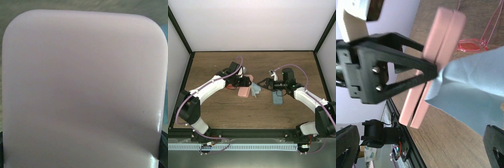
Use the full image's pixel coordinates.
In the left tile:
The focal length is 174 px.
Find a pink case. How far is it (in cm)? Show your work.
Position in the image: (83, 100)
Edges: (2, 94), (164, 94)
Size in pixels = 164 - 2 = 162 px
Physical size ≈ 6.8 cm
Distance = focal length · physical size / size in pixels = 174 · 6.8 / 162 = 7.3 cm
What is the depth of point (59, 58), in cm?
7.0
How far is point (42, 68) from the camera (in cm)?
7.1
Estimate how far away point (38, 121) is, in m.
0.072
